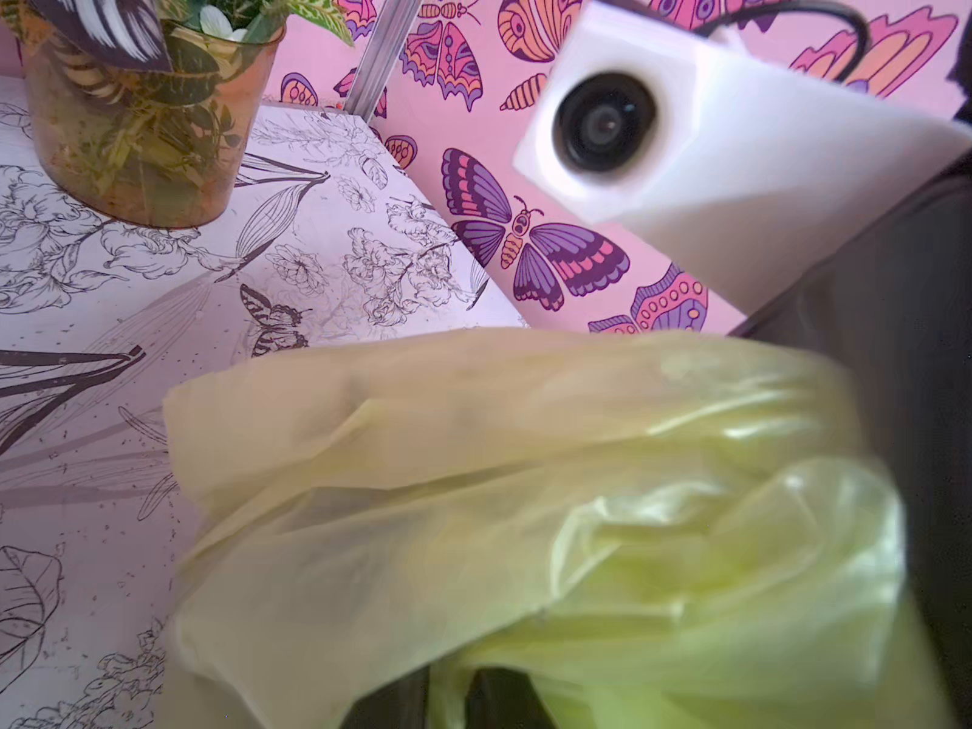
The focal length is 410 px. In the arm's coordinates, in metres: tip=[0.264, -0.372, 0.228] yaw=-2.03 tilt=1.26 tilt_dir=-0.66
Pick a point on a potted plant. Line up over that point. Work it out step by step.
Potted plant: at (140, 135)
Where the gripper would land: (242, 686)
Gap right in the image ≈ -0.182 m
Gap up in the image ≈ 0.287 m
Image right, in the arm's axes = (cos(yaw), sin(yaw)) = (cos(-2.03), sin(-2.03)) = (-0.443, -0.896)
Image up, in the arm's axes = (-sin(yaw), cos(yaw)) = (0.896, -0.443)
Move = gap right * image right + gap up * image up = -0.182 * (-0.443, -0.896) + 0.287 * (0.896, -0.443) = (0.338, 0.036) m
Target = tip + move = (0.264, -0.372) + (0.338, 0.036) = (0.602, -0.336) m
Length of the move = sqrt(0.338^2 + 0.036^2) = 0.340 m
Lined up already (within 0.02 m)? 0.340 >= 0.02, so no
